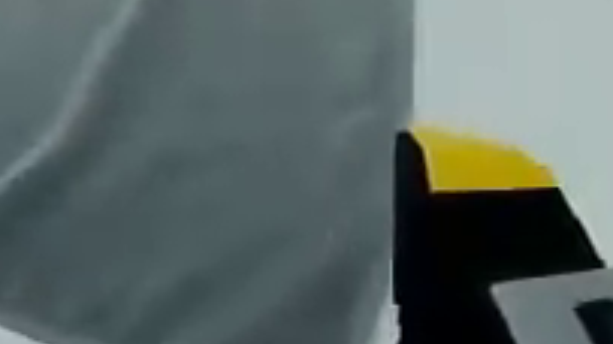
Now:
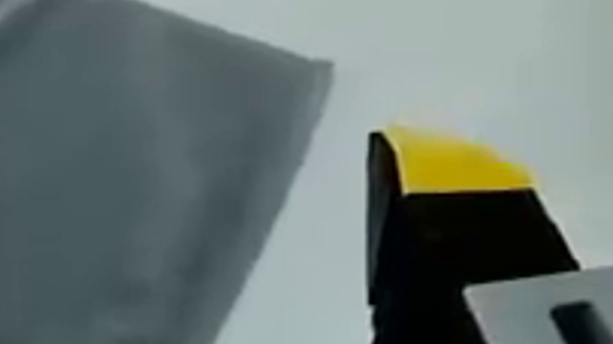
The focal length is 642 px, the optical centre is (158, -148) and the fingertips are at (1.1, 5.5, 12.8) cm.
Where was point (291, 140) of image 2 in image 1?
[401, 3]
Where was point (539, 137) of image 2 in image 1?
out of view
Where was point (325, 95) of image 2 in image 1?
out of view
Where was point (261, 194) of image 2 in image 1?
[398, 47]
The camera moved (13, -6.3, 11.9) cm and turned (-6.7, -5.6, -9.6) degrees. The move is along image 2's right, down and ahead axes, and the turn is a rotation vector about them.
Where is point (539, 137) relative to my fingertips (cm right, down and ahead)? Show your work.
In image 1: out of view, so can't triangulate
Depth by eye ≈ 26.0 cm
Right of the camera ≈ 19.3 cm
Down from the camera ≈ 14.5 cm
From the fingertips = (right, down, depth) - fingertips = (19.3, 14.5, 26.0) - (1.1, 5.5, 12.8) = (18.2, 9.0, 13.2) cm
Is that point where the fingertips would close? no
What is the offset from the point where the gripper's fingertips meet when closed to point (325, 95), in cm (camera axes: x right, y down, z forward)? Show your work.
In image 1: out of view, so can't triangulate
Depth by eye ≈ 30.8 cm
Right of the camera ≈ 8.7 cm
Down from the camera ≈ 12.6 cm
From the fingertips = (right, down, depth) - fingertips = (8.7, 12.6, 30.8) - (1.1, 5.5, 12.8) = (7.6, 7.1, 18.0) cm
Is that point where the fingertips would close? no
